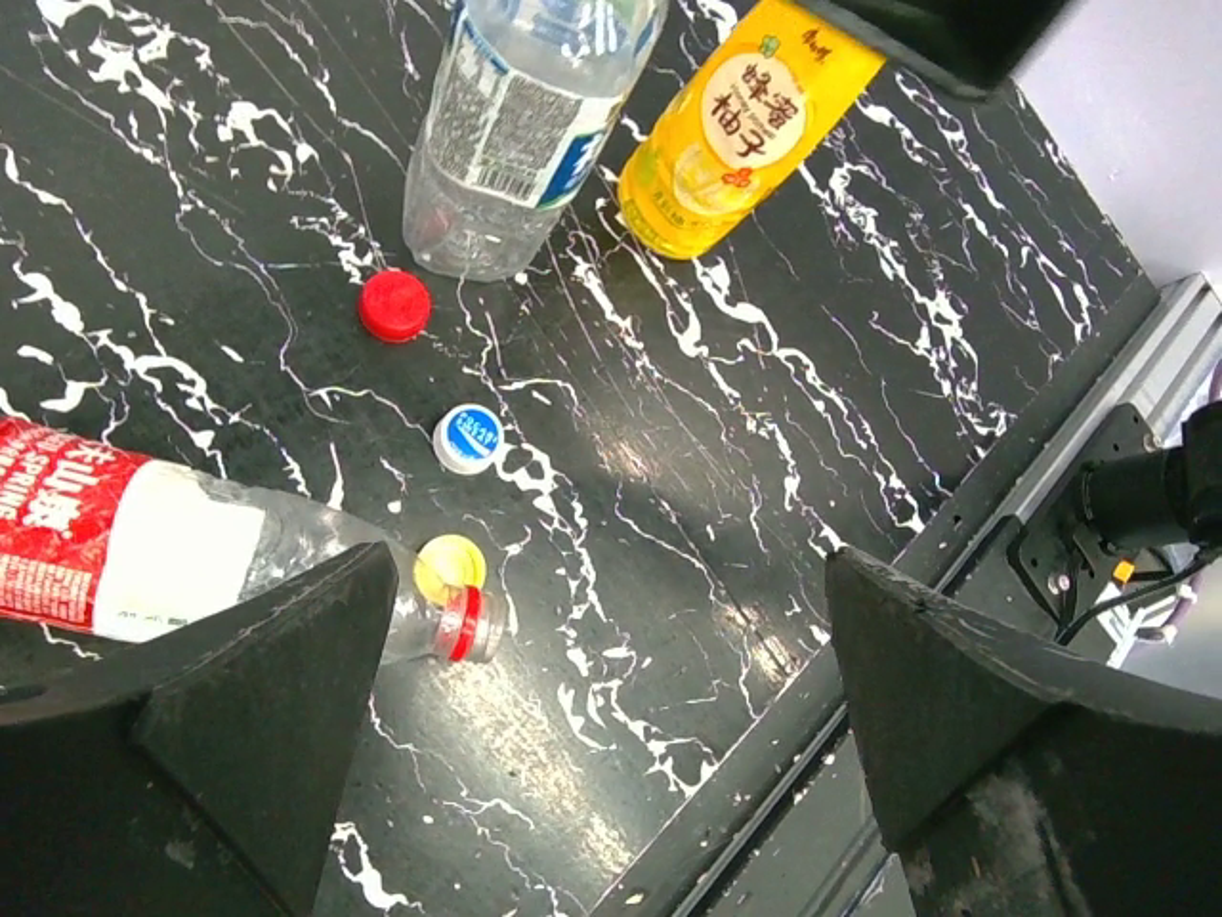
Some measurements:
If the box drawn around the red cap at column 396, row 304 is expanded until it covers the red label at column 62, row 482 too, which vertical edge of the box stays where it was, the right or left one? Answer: right
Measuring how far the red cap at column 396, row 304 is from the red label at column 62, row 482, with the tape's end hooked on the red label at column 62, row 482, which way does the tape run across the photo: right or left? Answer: right
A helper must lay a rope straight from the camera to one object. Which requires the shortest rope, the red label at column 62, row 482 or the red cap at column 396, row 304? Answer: the red label
